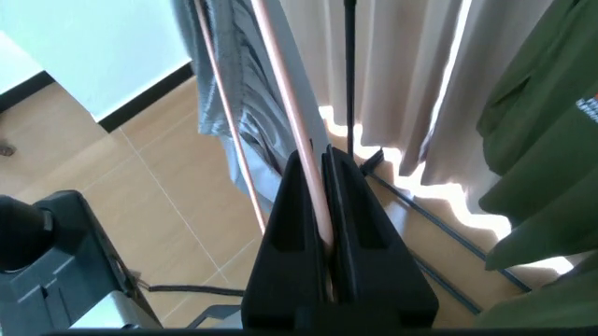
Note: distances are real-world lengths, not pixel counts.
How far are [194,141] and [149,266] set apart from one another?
0.617 m

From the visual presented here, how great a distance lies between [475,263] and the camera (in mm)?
951

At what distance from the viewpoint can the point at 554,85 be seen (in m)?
0.451

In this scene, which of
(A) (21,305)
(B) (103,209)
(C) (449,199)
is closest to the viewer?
(A) (21,305)

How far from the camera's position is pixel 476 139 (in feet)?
2.535

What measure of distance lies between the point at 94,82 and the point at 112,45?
0.722ft

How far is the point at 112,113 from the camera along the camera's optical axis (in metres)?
1.692

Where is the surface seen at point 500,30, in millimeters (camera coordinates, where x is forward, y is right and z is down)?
(554, 375, -257)

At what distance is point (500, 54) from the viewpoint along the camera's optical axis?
0.586 meters

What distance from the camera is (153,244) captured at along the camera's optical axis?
128.1cm

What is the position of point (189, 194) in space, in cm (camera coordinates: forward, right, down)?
(136.1, -48.3, 11.4)

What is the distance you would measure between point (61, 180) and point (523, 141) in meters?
2.003

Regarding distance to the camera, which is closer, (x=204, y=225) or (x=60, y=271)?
(x=60, y=271)

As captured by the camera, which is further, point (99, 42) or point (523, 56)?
point (99, 42)

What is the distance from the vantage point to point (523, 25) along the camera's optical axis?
1.731 feet

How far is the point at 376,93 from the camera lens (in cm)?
89.8

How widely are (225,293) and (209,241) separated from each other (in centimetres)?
23.1

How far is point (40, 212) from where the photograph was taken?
1.395 feet

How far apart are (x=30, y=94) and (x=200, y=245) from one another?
1912 mm

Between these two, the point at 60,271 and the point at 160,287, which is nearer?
the point at 60,271

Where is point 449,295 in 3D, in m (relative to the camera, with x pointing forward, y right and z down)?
(0.932, 0.473, 0.391)

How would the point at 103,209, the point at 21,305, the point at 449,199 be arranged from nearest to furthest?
the point at 21,305 < the point at 449,199 < the point at 103,209

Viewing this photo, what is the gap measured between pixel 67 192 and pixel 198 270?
2.561 ft
